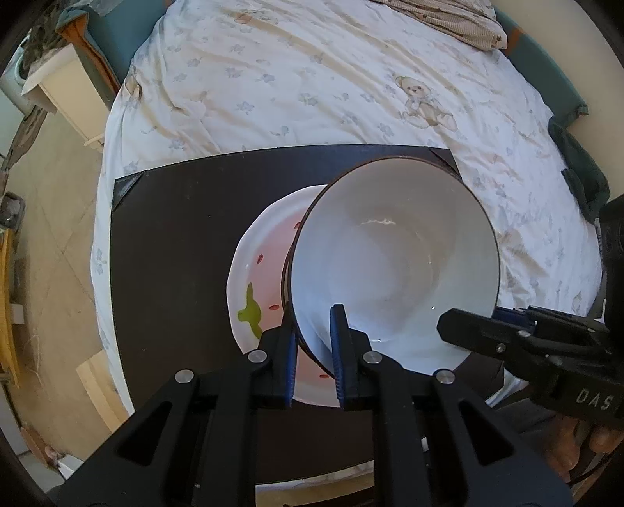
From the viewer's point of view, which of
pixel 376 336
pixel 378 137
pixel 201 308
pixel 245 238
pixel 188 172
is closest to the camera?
pixel 376 336

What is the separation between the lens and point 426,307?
0.439 feet

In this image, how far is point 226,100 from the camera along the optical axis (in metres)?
0.273

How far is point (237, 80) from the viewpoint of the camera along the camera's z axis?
284 millimetres

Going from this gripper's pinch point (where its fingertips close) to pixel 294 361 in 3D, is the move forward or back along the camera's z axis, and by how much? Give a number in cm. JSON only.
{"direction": "back", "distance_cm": 5.1}

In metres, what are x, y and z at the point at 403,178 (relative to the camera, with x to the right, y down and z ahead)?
(0.048, -0.038, 0.117)

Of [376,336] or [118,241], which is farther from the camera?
[118,241]

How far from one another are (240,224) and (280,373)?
0.630ft

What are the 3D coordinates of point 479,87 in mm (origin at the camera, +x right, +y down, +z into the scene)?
(415, -407, 386)

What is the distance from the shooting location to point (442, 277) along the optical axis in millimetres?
132

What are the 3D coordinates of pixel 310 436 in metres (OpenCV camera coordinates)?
(-0.003, 0.199, 0.200)

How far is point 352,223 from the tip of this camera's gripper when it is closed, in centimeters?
5.5

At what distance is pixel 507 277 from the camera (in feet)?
0.922

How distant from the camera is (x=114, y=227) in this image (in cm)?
21.2

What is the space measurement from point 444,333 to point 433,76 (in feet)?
1.611

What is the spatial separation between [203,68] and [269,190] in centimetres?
26.7

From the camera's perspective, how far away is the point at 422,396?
0.060 metres

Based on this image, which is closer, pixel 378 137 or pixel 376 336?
pixel 376 336

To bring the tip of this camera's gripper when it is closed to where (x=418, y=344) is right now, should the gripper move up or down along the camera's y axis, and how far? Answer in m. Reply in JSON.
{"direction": "down", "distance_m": 0.021}

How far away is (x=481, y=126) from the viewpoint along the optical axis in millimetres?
332

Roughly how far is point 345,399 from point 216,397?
0.132 ft

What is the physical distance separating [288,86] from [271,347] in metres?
0.351

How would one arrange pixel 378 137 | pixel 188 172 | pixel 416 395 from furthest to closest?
pixel 378 137 > pixel 188 172 > pixel 416 395

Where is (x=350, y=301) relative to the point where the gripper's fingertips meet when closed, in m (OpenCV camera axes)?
(0.021, -0.005, 0.008)

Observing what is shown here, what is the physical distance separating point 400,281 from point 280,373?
97 millimetres

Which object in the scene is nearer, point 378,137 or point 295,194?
point 295,194

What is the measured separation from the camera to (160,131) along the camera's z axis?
244mm
